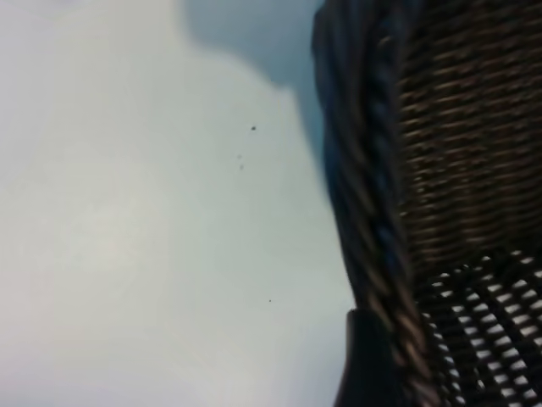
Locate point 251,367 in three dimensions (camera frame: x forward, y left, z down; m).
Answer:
(0.209, 0.012, 0.083)

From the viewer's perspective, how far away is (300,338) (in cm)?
20.9

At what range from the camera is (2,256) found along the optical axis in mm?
159

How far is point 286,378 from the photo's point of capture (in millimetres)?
217

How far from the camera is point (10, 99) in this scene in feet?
0.457

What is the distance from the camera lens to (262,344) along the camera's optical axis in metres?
0.205

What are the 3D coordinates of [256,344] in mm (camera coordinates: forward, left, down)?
(204, 9, 71)

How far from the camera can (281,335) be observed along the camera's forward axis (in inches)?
8.08

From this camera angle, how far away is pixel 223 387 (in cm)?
21.0

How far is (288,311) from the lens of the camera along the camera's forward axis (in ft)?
0.659

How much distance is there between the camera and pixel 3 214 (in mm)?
153
